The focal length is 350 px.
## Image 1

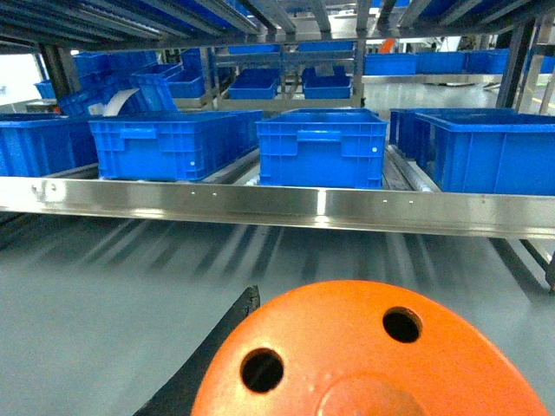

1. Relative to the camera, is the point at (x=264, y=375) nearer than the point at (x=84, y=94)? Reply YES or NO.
YES
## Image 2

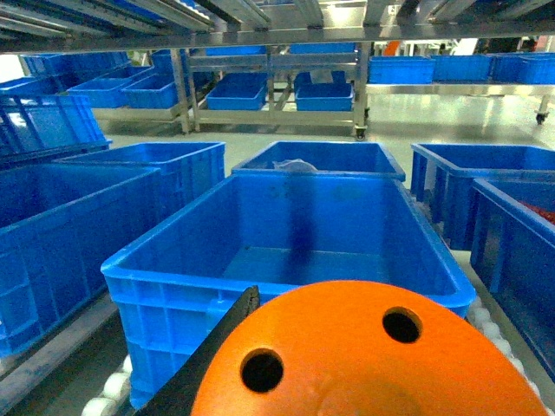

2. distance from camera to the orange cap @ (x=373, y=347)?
0.066 m
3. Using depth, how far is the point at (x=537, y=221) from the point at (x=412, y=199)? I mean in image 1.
0.262 m
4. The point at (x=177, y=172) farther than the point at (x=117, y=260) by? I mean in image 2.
0.518 m
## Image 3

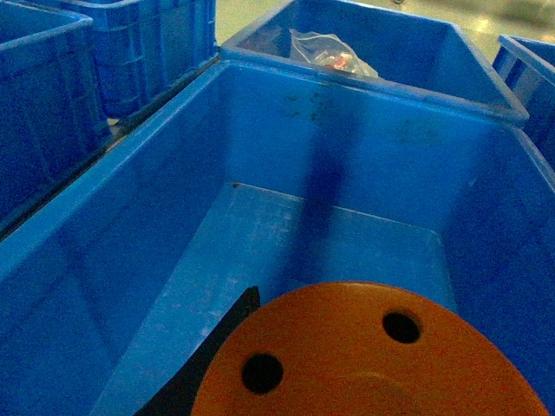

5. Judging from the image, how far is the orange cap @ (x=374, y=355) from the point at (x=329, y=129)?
0.356 m
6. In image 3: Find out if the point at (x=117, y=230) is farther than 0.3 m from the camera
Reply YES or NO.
NO
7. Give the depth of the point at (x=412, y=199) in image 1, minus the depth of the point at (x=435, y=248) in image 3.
0.341 m
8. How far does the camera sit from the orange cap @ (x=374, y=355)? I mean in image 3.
0.065 m
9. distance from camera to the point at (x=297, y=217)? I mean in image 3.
0.438 m
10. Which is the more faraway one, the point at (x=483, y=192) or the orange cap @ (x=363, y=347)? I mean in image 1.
the point at (x=483, y=192)
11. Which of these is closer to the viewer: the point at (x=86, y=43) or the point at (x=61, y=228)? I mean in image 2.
the point at (x=61, y=228)
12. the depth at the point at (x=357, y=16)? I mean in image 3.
0.712 m
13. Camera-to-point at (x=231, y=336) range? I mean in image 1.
0.079 m
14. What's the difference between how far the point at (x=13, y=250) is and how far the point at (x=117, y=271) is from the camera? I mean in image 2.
0.112 m
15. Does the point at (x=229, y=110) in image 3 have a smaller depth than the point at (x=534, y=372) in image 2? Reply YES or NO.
YES
